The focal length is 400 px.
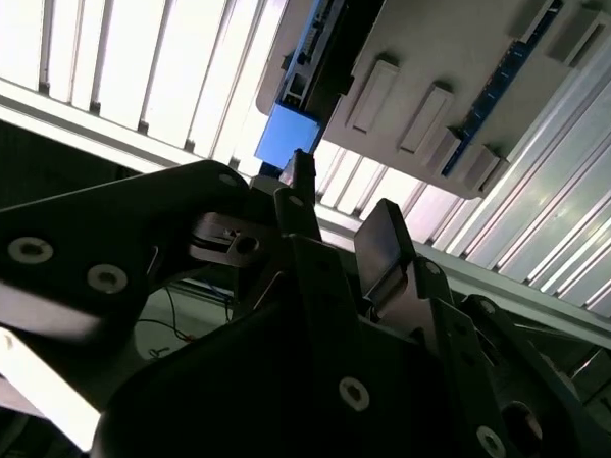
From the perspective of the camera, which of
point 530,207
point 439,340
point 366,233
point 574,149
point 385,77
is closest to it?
point 439,340

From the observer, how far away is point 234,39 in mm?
295

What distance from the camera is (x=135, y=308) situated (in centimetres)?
6.8

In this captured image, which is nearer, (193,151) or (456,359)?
(456,359)

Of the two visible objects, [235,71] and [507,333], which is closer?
[507,333]

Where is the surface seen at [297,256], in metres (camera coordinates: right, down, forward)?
(-0.002, 0.006, 0.088)

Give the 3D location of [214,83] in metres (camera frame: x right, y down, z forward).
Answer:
(-0.070, -0.113, 0.313)

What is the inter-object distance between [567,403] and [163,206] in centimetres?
10.4

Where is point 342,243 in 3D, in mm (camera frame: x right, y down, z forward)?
(36, 14, 392)

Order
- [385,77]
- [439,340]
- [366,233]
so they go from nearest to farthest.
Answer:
[439,340] < [366,233] < [385,77]

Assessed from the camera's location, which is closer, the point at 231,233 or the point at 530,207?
the point at 231,233

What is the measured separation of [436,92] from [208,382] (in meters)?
0.285

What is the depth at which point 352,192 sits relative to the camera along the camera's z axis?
36.1 cm

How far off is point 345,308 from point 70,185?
145.1 centimetres

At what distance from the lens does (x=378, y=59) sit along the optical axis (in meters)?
0.288

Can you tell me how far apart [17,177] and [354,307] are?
5.085ft

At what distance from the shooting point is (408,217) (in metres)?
0.373

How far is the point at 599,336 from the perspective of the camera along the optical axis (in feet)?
1.451

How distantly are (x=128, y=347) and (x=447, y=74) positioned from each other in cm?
29.3

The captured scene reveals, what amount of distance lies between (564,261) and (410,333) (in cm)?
37.3

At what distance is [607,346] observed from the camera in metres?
0.449

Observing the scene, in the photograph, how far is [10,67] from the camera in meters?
0.312

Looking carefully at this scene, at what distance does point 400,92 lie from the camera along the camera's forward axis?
0.987 feet
